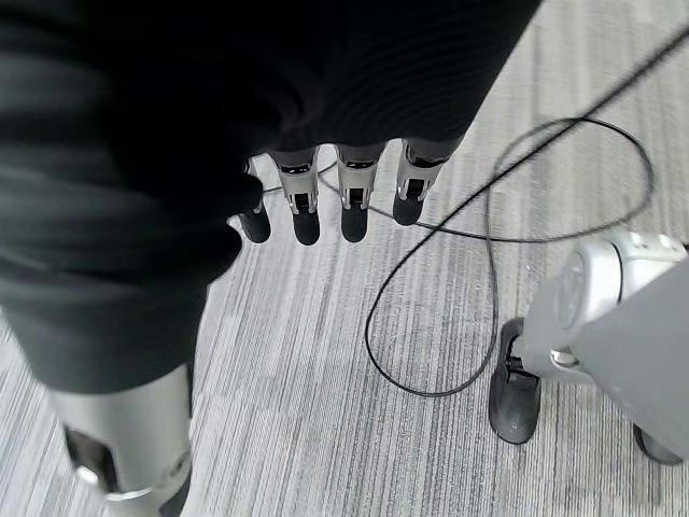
camera distance pixel x=654, y=340 minus pixel x=353, y=218: 3.1cm
more remote of pixel x=74, y=492 and pixel x=432, y=119: pixel x=74, y=492
pixel x=659, y=220 camera distance: 58.5cm
pixel x=253, y=485 distance from viewpoint: 59.0cm
